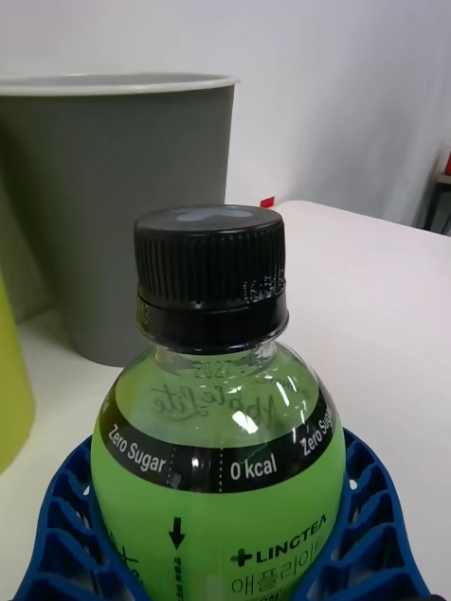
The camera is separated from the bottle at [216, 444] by 9 cm.
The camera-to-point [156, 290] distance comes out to 9 cm.
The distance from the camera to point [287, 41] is 55 cm.
